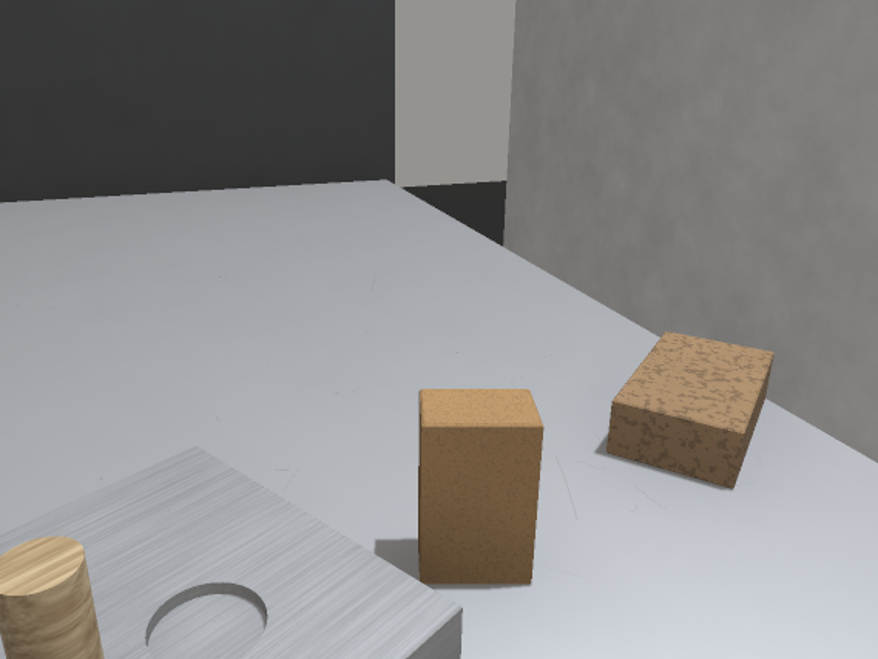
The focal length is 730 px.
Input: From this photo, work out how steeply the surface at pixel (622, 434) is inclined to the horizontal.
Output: 90 deg
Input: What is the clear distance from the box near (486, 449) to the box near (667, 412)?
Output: 0.08 metres
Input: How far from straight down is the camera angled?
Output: 68 deg
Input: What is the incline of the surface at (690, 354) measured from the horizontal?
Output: 0 deg
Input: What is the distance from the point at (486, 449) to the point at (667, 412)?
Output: 0.12 metres
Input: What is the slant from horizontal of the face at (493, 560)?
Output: 90 deg
